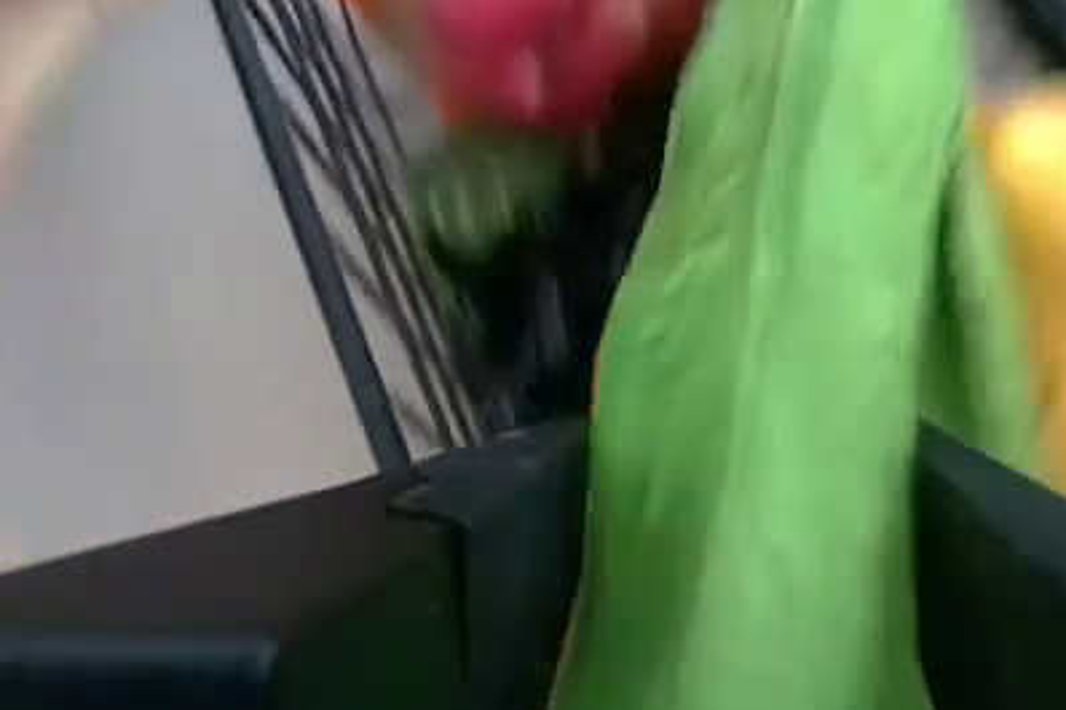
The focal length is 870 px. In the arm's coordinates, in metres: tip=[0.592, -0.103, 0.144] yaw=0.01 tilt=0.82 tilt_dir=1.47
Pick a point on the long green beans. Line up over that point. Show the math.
Long green beans: at (780, 384)
Where the gripper would land: (727, 478)
Offset right in the image ≈ 0.005 m
Offset up in the image ≈ 0.008 m
Image right, in the arm's axes = (cos(yaw), sin(yaw)) = (cos(0.01), sin(0.01)) = (1.000, 0.010)
Image up, in the arm's axes = (-sin(yaw), cos(yaw)) = (-0.010, 1.000)
Move = offset right × image right + offset up × image up = 0.005 × (1.000, 0.010) + 0.008 × (-0.010, 1.000) = (0.005, 0.008) m
Target = tip + move = (0.592, -0.103) + (0.005, 0.008) = (0.597, -0.095) m
Distance to move = √(0.005² + 0.008²) = 0.009 m
Lined up before the move (within 0.02 m)? 0.009 < 0.02, so yes
